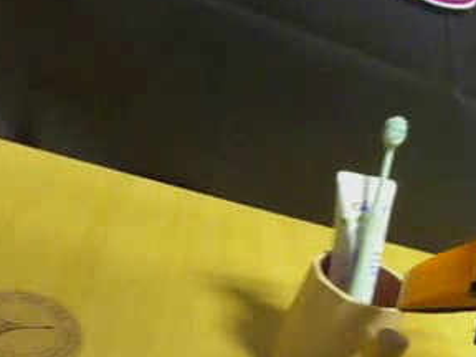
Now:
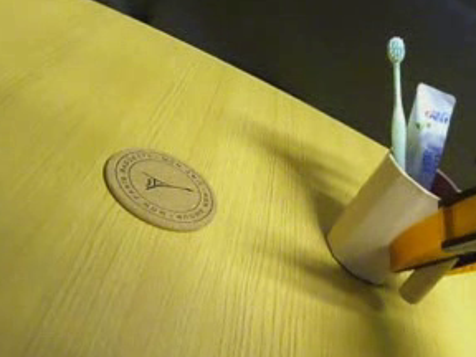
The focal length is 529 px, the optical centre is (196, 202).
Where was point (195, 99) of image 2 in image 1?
[72, 219]
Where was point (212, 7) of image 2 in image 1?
[83, 113]
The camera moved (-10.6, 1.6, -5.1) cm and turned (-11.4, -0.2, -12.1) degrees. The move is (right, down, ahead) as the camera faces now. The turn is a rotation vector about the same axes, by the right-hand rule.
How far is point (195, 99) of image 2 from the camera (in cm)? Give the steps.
Same point in image 1: (72, 219)
Lens distortion: too large to triangulate
Depth ≈ 53.8 cm
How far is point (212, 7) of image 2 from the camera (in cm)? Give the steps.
Same point in image 1: (83, 113)
Lens distortion: too large to triangulate
Depth ≈ 60.1 cm
